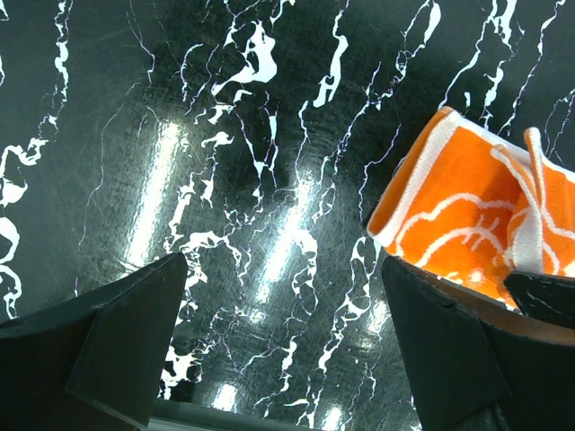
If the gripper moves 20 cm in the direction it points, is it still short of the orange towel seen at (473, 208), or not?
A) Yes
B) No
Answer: B)
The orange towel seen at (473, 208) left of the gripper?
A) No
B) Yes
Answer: A)
